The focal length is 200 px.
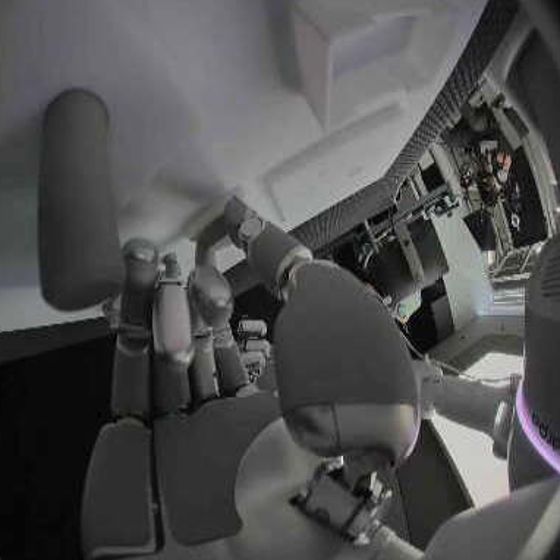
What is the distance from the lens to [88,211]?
0.82 inches

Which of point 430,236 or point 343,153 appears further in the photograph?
point 430,236

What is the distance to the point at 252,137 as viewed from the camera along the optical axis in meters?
0.087

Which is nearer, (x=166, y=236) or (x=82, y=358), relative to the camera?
(x=166, y=236)

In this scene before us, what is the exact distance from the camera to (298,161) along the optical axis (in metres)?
0.127

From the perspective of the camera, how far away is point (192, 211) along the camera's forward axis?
0.117 m

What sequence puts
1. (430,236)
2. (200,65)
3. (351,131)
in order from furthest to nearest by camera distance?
(430,236)
(351,131)
(200,65)

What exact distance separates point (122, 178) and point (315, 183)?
154 millimetres

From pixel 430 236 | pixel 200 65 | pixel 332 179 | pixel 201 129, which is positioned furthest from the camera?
pixel 430 236

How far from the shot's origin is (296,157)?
121 mm

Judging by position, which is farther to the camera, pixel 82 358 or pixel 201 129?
pixel 82 358

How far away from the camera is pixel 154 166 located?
0.214 feet

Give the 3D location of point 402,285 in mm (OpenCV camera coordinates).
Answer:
(802, 26, 1175)

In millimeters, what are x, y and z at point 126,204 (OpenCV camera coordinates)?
(-73, -30, 75)

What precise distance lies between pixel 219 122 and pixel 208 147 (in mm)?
12

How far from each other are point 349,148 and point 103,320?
30.9 centimetres

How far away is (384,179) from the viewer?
0.298 metres

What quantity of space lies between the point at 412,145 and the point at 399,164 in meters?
0.050

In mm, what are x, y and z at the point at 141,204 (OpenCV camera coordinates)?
(-69, -31, 82)

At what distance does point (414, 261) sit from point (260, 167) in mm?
1346

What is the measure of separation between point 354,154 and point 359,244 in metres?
1.410

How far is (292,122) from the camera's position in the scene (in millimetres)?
90

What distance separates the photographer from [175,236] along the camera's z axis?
0.131m
